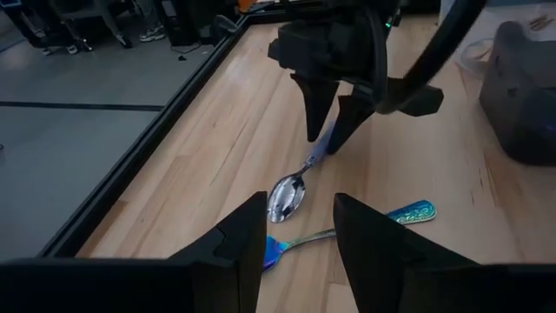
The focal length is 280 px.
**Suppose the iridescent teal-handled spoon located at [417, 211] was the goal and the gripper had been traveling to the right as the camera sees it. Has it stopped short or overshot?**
stopped short

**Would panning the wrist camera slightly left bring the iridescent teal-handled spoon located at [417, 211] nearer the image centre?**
no

